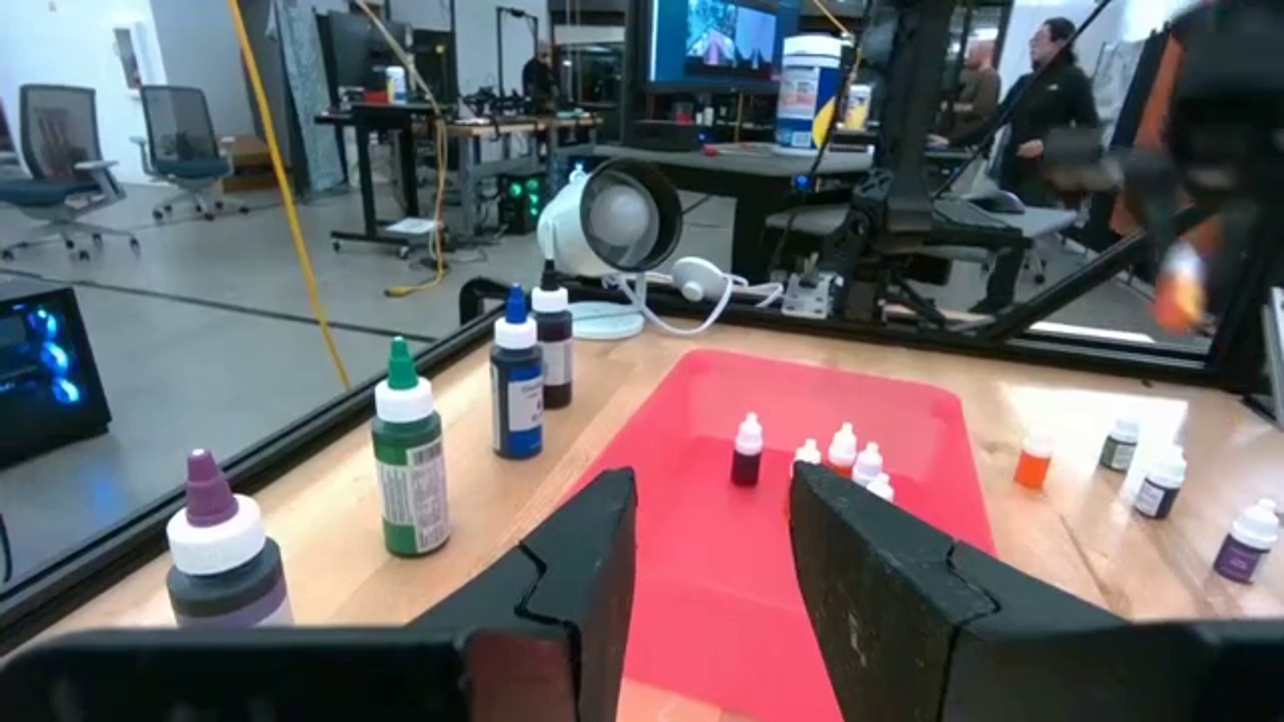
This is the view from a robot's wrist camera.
Q: Starting your eye at the green-capped bottle seen at (x=408, y=422) in the image and moving it to the small food coloring bottle seen at (x=747, y=460), does your gaze move right or left? Answer in JSON.
A: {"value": "right"}
Q: If something were placed exactly halfway between the green-capped bottle seen at (x=408, y=422) and the small food coloring bottle seen at (x=747, y=460), would it appear to the left of the green-capped bottle seen at (x=408, y=422)? Answer in JSON.
A: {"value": "no"}
